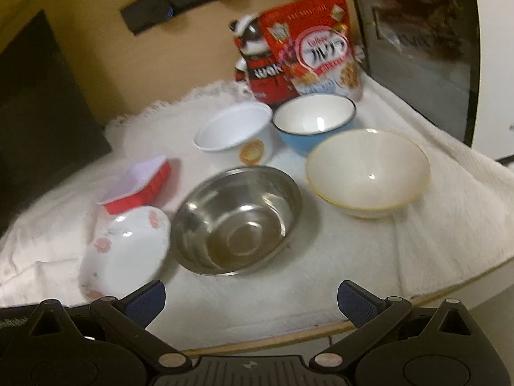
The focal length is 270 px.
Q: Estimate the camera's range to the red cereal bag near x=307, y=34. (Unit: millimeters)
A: 420
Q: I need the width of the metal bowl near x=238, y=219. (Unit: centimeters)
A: 18.0
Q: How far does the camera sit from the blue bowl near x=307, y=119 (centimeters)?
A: 45.6
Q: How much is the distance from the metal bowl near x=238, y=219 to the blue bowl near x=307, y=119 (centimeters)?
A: 23.0
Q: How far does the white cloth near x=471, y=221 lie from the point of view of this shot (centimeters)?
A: 26.6
